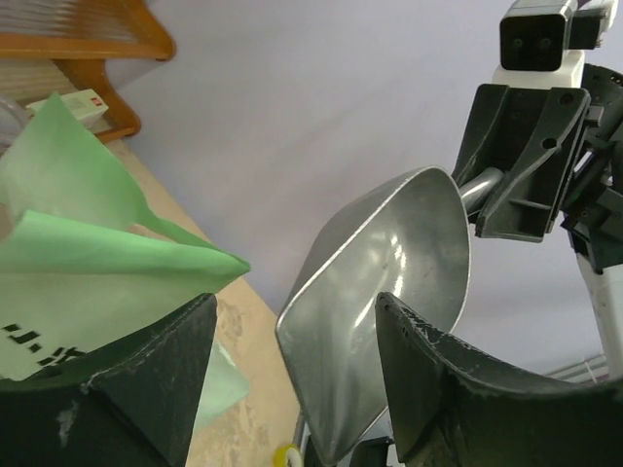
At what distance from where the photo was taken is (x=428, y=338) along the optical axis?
0.097 meters

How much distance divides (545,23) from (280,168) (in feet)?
1.455

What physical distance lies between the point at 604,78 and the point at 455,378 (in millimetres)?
336

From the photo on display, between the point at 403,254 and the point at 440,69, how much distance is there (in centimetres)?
45.2

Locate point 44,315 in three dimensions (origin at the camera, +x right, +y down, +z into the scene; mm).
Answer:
(-101, 29, 139)

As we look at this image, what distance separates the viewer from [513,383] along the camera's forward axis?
6.2 cm

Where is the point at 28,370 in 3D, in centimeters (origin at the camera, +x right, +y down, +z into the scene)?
(-11.1, 5.1, 14.4)

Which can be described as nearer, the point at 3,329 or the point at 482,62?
the point at 3,329

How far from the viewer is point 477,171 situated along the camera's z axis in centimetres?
25.1

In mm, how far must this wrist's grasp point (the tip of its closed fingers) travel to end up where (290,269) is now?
569

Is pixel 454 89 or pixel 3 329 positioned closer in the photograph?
pixel 3 329

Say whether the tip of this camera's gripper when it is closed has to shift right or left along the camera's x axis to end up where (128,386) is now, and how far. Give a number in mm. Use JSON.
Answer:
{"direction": "left", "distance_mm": 30}

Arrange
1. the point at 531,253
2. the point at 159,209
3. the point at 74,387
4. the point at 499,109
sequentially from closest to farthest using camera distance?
1. the point at 74,387
2. the point at 499,109
3. the point at 159,209
4. the point at 531,253

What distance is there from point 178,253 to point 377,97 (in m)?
0.504

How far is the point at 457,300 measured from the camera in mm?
187

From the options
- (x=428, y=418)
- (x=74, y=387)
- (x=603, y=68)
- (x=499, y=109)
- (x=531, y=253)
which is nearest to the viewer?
(x=74, y=387)

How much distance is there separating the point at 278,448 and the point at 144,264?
0.518 metres

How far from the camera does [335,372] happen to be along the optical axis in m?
0.138

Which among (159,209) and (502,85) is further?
(159,209)

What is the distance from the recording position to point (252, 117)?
1.990 ft

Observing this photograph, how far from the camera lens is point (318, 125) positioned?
0.601 meters

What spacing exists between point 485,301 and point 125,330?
2.189 ft

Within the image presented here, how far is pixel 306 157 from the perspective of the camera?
0.623 metres

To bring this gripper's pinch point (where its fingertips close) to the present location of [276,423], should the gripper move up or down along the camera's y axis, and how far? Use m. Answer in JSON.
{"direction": "down", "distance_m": 0.262}

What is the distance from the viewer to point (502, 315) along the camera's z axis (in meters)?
0.700

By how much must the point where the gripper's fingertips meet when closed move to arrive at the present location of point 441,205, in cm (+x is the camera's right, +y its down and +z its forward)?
(6.9, -4.0, 3.6)

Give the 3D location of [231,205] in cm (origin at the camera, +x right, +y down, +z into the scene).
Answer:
(-15.1, -5.5, 67.1)
